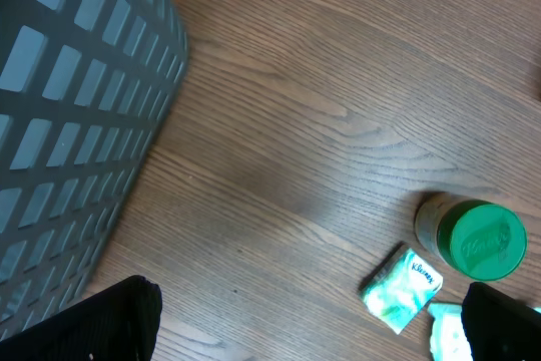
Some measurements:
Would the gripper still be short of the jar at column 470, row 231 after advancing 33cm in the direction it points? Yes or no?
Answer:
no
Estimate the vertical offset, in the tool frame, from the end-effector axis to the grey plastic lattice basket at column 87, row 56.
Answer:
6cm up
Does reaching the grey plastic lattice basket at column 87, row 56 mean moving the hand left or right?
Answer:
left
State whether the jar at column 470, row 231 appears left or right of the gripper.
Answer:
right
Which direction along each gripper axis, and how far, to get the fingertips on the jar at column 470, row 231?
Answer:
13cm right, 8cm down, 15cm forward
